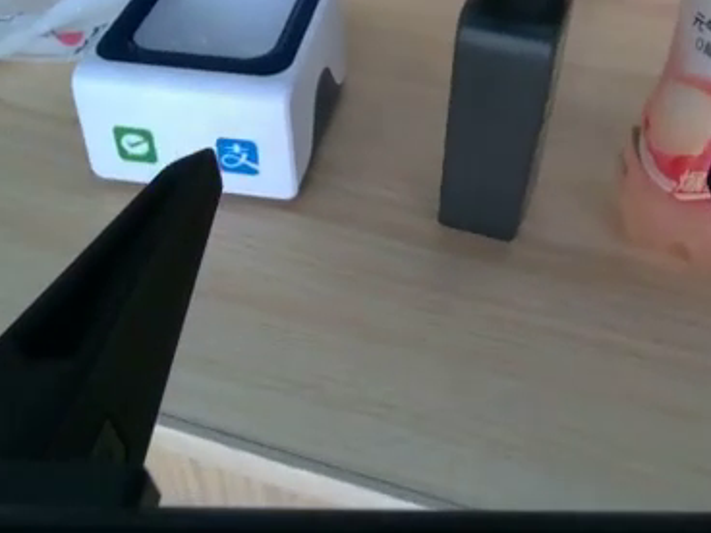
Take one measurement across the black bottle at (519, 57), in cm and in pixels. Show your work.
Actual size: about 3.5 cm
Opposite edges: (456, 46), (558, 65)
Apparent size = sqrt((558 - 456)^2 + (65 - 46)^2) = 104 px
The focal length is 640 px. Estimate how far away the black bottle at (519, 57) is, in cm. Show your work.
Depth = focal length * actual size / apparent size = 640 * 3.5 / 104 = 21.5 cm
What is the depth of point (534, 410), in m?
0.231
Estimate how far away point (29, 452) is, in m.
0.064
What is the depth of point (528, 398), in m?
0.234
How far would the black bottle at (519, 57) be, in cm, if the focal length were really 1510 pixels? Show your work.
Depth = focal length * actual size / apparent size = 1510 * 3.5 / 104 = 50.8 cm
